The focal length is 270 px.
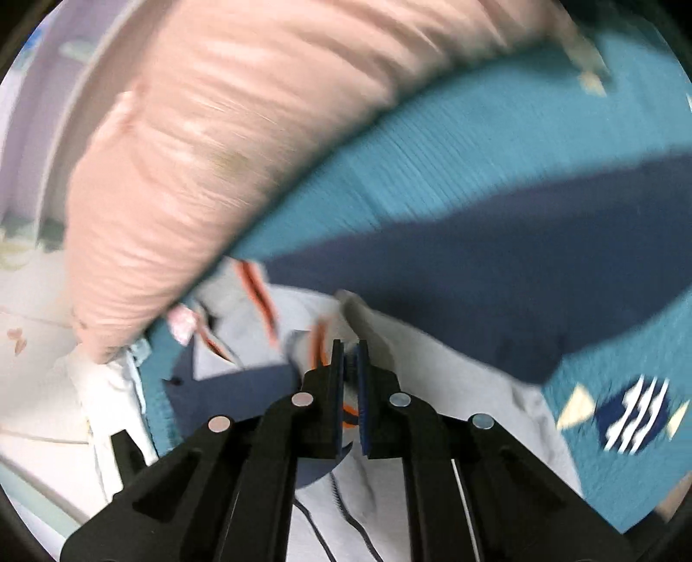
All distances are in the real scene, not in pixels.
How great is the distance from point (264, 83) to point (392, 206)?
160 millimetres

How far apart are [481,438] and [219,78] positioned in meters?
0.279

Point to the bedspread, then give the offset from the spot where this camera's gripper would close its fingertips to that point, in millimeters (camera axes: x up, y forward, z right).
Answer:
(454,143), offset (166, 81, 101)

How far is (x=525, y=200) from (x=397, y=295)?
13.8 centimetres

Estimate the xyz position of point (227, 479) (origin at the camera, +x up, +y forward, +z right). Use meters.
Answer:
(-0.053, 0.052, -0.032)

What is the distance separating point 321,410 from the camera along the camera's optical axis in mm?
79

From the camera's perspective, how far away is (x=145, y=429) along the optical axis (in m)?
0.445

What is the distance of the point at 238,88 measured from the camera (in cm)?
16.5

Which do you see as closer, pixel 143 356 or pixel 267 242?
pixel 267 242

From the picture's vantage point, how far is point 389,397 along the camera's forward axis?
0.274 ft

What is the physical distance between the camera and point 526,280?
0.559ft

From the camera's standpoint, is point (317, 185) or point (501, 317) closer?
point (501, 317)

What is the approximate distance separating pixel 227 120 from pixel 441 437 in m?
0.252

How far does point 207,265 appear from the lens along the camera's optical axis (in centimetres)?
31.9

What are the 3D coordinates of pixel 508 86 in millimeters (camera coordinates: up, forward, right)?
(202, 180, 169)

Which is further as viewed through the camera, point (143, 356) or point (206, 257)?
point (143, 356)

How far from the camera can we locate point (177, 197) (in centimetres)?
22.7

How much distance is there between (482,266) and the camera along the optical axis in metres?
0.191
